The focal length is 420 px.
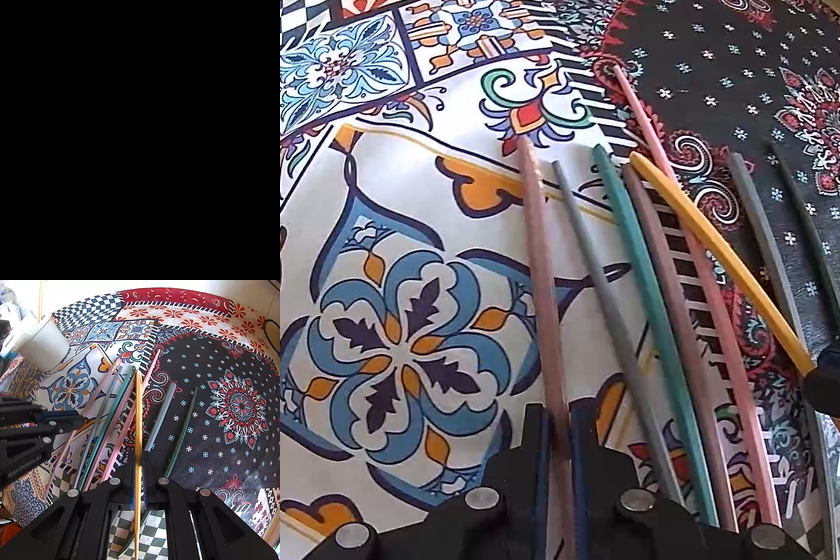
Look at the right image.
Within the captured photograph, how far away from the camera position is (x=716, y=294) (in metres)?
0.142

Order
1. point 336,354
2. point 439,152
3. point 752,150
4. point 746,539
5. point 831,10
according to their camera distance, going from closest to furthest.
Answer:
point 746,539 < point 336,354 < point 439,152 < point 752,150 < point 831,10

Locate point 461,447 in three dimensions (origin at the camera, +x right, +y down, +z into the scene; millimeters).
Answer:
(-31, 52, 120)

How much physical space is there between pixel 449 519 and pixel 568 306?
82mm

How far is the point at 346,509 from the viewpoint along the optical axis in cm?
10.8

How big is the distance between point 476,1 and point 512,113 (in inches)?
3.20

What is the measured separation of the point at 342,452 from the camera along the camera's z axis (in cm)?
11.4

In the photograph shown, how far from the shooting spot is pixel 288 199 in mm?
136

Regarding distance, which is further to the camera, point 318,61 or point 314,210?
point 318,61

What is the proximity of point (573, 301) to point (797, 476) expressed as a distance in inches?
4.32

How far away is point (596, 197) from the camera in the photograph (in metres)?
0.151

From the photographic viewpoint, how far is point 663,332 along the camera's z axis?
0.446 ft

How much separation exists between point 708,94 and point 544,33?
8.1 cm

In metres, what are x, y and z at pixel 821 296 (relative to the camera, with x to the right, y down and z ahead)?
(0.110, 0.005, 0.152)

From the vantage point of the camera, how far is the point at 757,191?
0.162 metres

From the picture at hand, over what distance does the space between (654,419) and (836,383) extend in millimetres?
63

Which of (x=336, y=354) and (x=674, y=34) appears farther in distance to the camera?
(x=674, y=34)

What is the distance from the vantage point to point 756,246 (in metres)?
0.154

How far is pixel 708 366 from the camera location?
138mm

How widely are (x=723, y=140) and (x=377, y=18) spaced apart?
178 millimetres

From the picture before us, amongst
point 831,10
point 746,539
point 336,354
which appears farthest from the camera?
point 831,10

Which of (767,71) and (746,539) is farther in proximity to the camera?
(767,71)

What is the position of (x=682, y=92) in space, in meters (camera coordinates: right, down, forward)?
(0.055, -0.086, 0.173)
